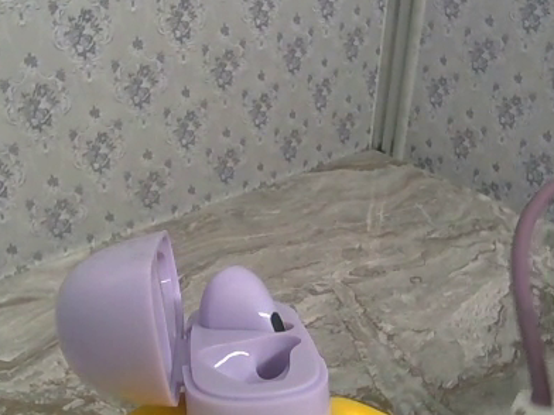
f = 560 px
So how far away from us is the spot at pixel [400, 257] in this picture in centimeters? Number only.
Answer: 62.5
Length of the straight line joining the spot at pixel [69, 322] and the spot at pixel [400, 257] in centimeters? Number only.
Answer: 57.9
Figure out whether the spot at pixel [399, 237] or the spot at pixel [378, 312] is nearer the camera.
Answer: spot at pixel [378, 312]
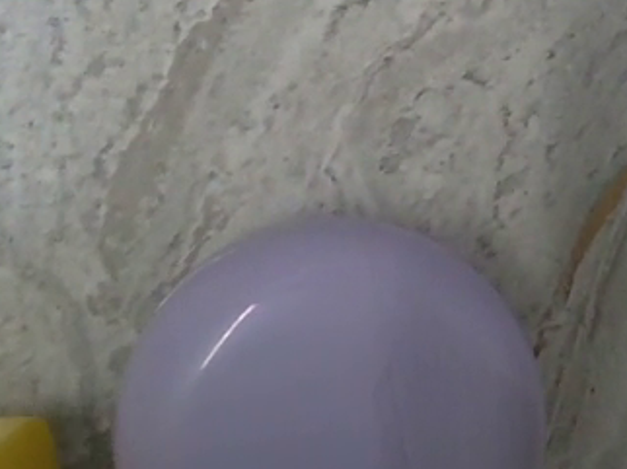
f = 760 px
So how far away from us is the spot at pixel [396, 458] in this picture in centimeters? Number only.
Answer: 8.7
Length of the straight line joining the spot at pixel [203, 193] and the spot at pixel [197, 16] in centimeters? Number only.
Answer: 2.2
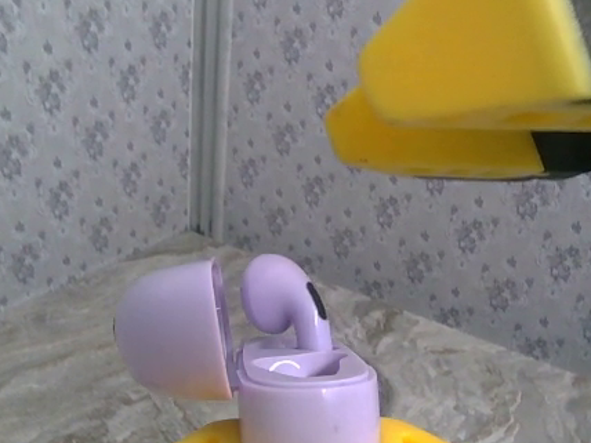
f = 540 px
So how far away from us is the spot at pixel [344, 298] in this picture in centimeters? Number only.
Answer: 70.6
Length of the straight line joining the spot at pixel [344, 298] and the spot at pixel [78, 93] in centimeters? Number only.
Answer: 41.3
